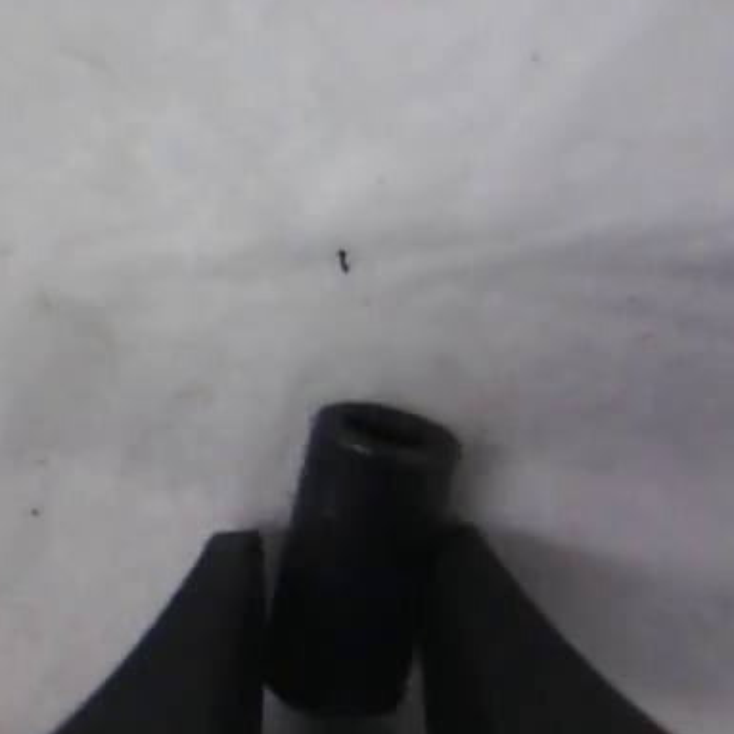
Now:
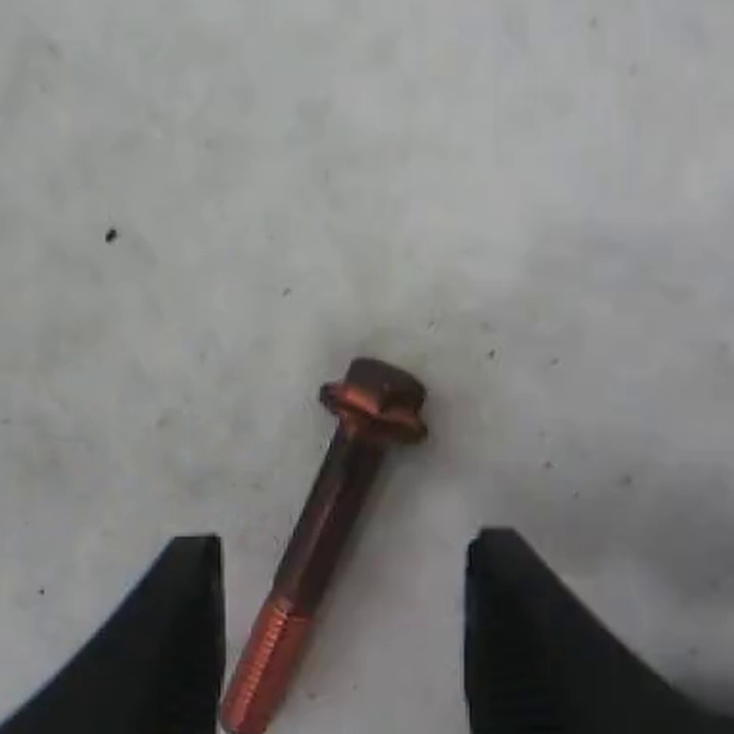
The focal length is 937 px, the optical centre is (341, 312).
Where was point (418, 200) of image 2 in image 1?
out of view
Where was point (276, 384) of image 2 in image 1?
out of view
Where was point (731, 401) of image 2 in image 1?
[124, 373]
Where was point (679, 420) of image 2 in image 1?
[77, 417]
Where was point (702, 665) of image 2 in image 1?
hidden
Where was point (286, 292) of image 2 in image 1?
out of view
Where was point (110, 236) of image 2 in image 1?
out of view
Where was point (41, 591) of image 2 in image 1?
out of view
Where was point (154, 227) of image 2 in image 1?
out of view
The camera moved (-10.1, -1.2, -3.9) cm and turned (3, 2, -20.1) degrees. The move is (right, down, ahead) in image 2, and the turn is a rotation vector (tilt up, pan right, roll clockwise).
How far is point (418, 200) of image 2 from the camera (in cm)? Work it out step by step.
Same point in image 1: out of view, so can't triangulate
Depth ≈ 16.9 cm
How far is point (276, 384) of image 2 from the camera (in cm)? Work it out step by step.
Same point in image 1: out of view, so can't triangulate
Depth ≈ 17.3 cm
